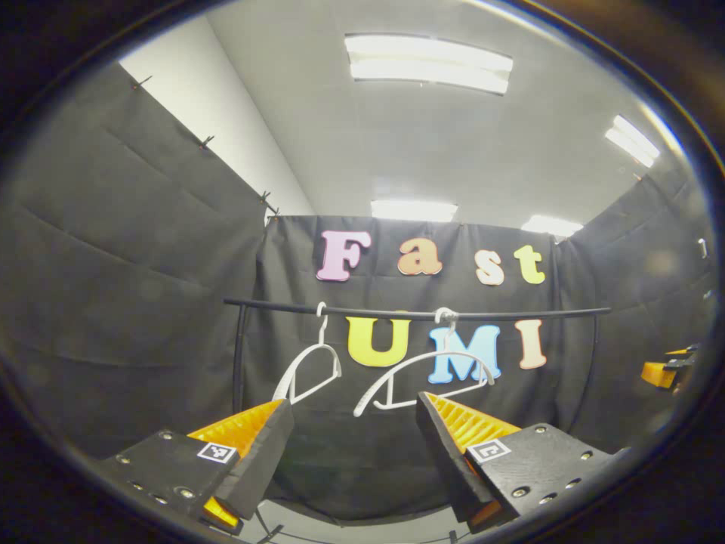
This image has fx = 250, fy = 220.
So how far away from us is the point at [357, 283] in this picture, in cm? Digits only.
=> 124.8
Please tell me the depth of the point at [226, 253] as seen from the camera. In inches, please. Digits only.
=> 40.4
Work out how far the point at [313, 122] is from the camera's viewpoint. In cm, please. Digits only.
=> 183.2
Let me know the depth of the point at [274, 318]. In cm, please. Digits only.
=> 109.6
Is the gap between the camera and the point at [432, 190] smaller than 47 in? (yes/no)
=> No
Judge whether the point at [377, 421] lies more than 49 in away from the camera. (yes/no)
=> No
